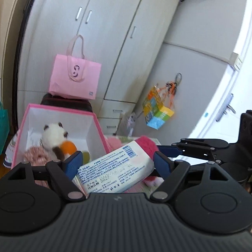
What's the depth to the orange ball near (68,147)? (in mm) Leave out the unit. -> 340
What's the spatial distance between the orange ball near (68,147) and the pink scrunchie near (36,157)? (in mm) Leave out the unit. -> 92
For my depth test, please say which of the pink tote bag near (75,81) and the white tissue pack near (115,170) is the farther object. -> pink tote bag
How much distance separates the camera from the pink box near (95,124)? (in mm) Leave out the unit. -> 407
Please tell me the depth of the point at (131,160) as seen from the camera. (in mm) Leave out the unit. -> 141
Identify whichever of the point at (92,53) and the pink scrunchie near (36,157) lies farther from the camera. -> point at (92,53)
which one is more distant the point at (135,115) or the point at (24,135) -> point at (135,115)
